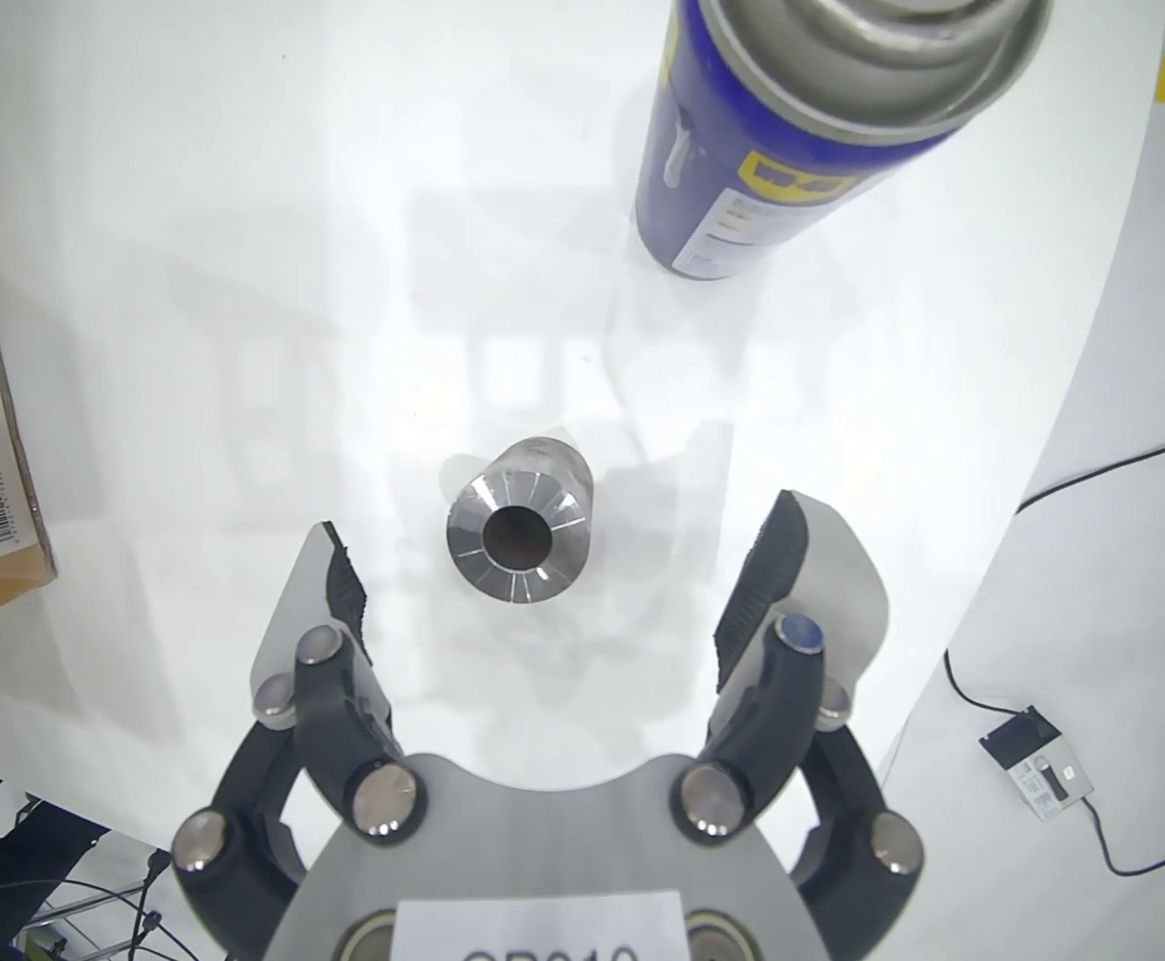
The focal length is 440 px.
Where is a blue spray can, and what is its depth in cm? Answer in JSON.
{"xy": [772, 136], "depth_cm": 5.2}
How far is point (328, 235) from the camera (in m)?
0.141
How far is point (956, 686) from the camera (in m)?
0.758
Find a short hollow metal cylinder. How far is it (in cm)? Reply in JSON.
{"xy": [517, 541], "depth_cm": 12.0}
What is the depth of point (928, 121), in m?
0.043
